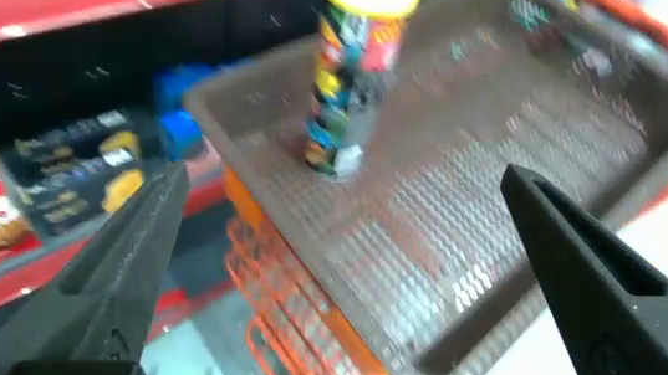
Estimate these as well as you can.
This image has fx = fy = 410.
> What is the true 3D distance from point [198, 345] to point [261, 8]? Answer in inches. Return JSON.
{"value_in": 32.9}
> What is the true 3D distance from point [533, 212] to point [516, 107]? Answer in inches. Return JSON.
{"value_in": 20.3}
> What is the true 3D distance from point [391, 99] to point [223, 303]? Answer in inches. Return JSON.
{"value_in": 31.5}
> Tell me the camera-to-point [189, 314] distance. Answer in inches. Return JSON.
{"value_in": 39.2}
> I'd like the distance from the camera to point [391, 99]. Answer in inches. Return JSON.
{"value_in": 21.0}
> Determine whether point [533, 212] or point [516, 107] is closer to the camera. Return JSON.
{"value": "point [533, 212]"}
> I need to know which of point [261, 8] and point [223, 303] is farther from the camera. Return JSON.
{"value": "point [223, 303]"}
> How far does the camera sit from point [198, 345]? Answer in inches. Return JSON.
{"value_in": 41.0}
